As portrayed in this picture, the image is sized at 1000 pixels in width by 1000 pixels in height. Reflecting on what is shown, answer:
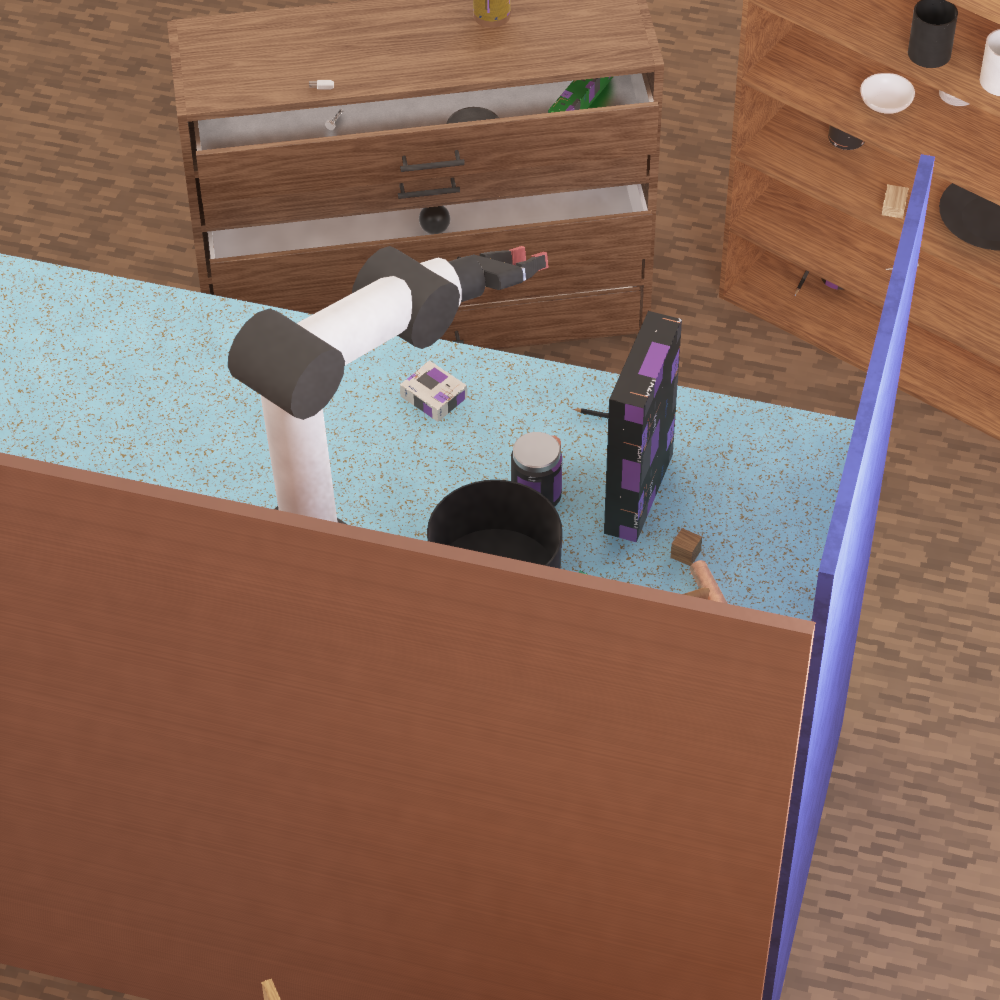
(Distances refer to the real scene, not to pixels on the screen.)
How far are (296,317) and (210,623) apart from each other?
35.42 inches

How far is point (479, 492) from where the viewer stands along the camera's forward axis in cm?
402.6

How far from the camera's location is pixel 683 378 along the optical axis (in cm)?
541.2

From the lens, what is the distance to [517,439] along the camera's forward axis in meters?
4.069

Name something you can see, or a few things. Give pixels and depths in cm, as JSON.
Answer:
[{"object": "jar", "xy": [538, 464], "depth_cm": 403.6}, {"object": "block", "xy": [686, 547], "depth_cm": 403.1}]

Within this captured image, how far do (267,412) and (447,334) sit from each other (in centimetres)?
180.6

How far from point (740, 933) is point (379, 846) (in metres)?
0.542

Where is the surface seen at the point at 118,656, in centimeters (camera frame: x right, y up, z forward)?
(-53.1, -21.8, 373.8)

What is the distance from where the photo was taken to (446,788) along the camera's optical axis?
3773 millimetres

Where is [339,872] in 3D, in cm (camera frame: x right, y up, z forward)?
(-24.1, -56.0, 403.3)

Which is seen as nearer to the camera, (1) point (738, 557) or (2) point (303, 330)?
(2) point (303, 330)

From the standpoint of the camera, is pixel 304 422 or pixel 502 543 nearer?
pixel 304 422

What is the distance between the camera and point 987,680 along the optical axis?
16.195ft

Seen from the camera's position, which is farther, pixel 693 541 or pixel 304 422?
pixel 693 541

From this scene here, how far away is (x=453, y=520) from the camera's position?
4043 millimetres

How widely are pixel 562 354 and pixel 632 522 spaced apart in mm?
1449

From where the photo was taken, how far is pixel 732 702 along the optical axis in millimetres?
3435

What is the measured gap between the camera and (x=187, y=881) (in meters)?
4.180
